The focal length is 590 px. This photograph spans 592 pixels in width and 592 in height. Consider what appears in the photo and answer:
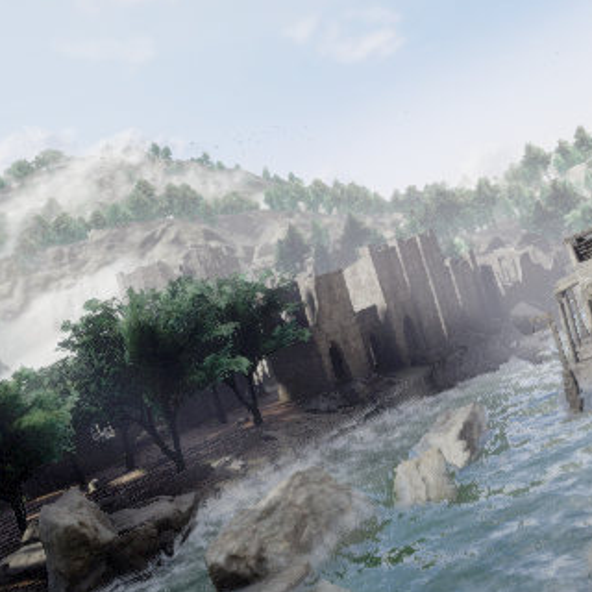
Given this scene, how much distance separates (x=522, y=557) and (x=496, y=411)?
20.2m

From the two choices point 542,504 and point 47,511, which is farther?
point 47,511

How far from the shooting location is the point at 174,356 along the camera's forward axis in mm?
39422

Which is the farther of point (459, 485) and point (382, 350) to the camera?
point (382, 350)

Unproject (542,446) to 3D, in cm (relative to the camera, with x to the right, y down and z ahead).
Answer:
(1285, 778, 2994)

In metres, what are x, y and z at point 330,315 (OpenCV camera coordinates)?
(3.43, 1.58, 53.47)

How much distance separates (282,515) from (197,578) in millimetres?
5652

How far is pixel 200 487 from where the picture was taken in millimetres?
38731

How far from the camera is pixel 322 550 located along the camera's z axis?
2490cm

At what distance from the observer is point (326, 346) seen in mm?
52436

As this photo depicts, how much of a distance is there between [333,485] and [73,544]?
35.5 feet

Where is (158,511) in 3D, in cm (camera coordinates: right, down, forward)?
(-642, 1058, 3356)

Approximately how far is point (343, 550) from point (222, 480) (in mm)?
15080

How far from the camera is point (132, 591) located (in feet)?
94.3

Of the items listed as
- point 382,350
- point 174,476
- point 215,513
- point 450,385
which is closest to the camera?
point 215,513

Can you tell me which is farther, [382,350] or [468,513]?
[382,350]

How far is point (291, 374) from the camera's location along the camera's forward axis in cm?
5434

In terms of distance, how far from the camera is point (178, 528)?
32.4 m

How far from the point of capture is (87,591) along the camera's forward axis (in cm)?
2820

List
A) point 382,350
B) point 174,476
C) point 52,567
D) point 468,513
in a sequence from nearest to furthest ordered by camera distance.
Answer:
1. point 468,513
2. point 52,567
3. point 174,476
4. point 382,350

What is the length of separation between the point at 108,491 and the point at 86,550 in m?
13.4

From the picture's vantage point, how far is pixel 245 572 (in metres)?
23.5

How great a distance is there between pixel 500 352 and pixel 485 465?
30.6 meters
